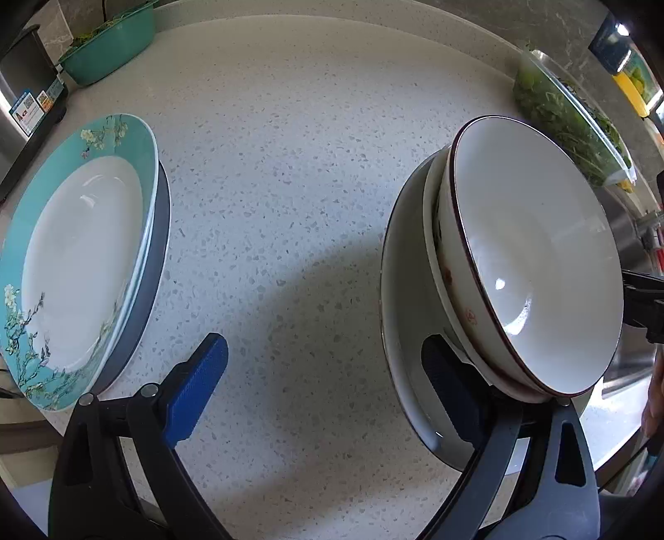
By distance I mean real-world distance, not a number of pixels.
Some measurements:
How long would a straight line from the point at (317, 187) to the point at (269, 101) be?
That's roughly 11.5cm.
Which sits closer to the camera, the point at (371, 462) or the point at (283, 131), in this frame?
The point at (371, 462) is nearer.
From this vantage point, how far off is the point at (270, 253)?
Somewhere near 16.8cm.
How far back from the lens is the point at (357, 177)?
18.5cm, roughly.
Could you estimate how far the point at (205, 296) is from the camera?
The point at (205, 296) sits about 15.8cm away.
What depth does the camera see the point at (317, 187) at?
Maybe 17.9cm.
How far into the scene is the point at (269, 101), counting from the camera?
It's 20.2cm away.
